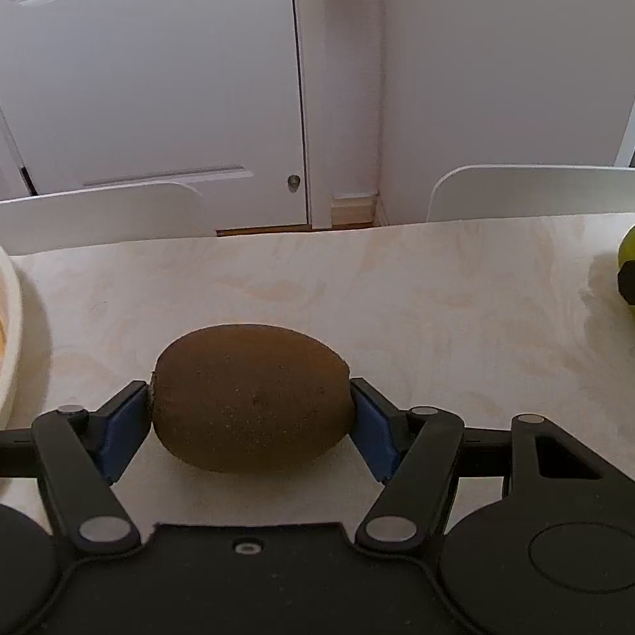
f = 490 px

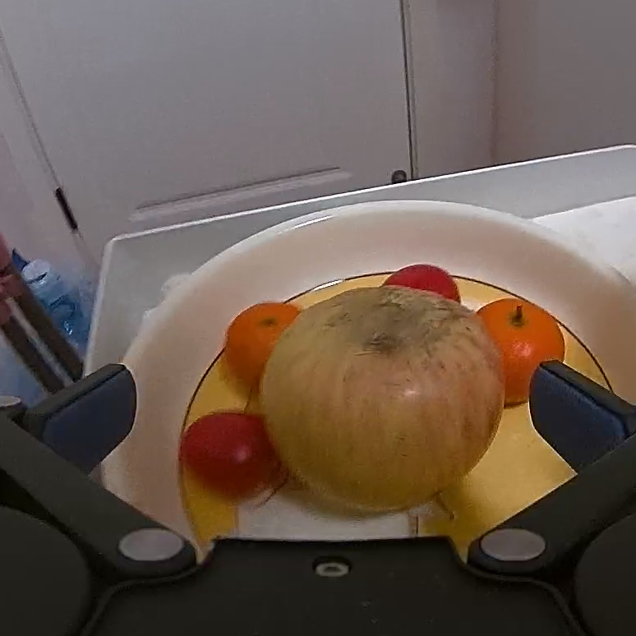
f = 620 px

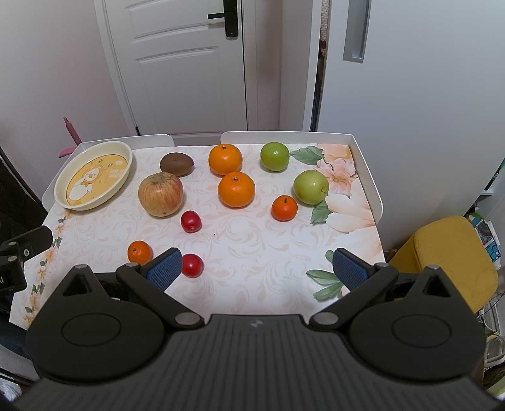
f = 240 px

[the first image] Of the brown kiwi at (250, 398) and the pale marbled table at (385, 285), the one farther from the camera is the pale marbled table.
